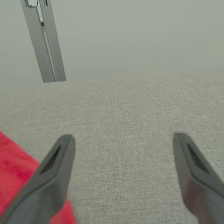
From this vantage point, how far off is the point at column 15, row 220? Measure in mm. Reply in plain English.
Looking through the camera, the point at column 15, row 220 is about 65 mm away.
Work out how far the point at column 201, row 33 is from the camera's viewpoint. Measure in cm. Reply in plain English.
The point at column 201, row 33 appears at a camera distance of 72.8 cm.
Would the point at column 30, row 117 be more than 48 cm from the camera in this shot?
nope
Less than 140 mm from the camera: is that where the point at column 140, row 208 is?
nope
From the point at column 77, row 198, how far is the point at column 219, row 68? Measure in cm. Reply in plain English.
The distance from the point at column 77, row 198 to the point at column 219, row 68 is 39.4 cm.
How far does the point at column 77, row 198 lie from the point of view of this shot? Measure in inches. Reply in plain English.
The point at column 77, row 198 has a depth from the camera of 8.8 in.
